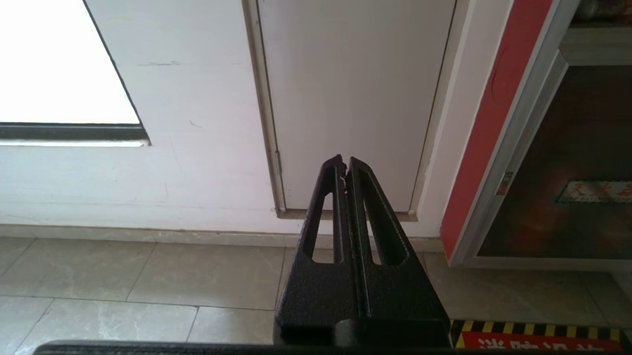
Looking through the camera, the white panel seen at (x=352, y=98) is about 0.991 meters away.
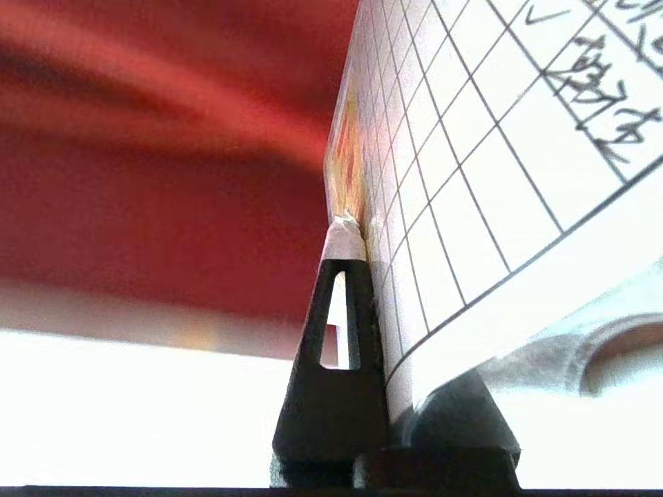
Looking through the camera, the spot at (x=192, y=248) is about 0.261 meters away.
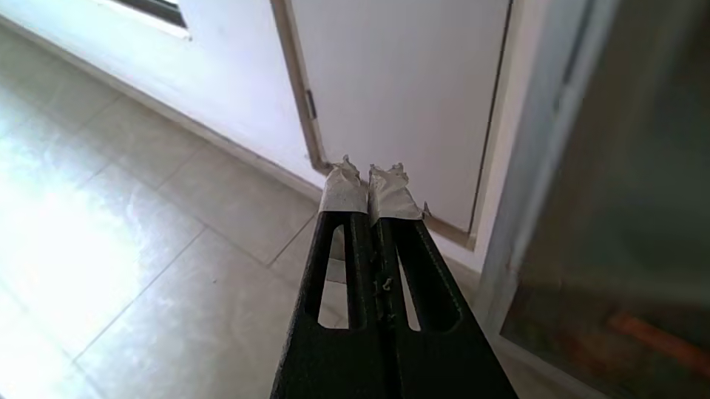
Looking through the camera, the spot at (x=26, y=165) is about 1.993 meters away.
